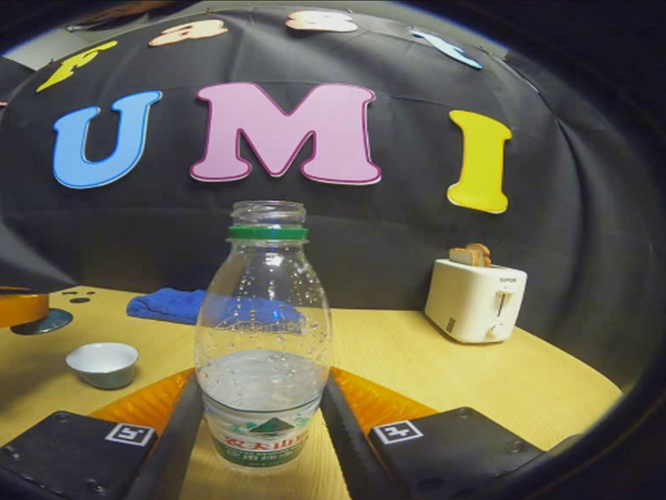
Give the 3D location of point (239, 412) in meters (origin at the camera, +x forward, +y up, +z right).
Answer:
(0.097, -0.082, -0.037)

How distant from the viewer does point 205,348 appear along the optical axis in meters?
0.101

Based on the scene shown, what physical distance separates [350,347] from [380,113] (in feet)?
1.735

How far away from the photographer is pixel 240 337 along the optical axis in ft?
0.325

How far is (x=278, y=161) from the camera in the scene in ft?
1.655

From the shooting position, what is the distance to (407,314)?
1.928 feet

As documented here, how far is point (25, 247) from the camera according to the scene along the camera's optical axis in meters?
0.351

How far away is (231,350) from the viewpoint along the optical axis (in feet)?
0.322

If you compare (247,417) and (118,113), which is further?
(118,113)

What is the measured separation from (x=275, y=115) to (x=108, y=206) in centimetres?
43.8

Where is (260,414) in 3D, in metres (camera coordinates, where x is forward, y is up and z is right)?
(0.098, -0.082, -0.027)

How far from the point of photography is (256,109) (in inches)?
18.93

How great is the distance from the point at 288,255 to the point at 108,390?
0.878 ft

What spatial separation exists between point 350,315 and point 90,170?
703mm

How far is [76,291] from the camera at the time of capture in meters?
0.451

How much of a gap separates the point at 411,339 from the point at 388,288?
0.168m

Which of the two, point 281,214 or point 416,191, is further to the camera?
point 416,191

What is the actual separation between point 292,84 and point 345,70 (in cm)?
13.5

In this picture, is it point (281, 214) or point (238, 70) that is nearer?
point (281, 214)

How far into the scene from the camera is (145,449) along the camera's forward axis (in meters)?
0.047

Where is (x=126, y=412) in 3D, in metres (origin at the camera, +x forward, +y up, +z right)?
(0.068, -0.075, -0.079)
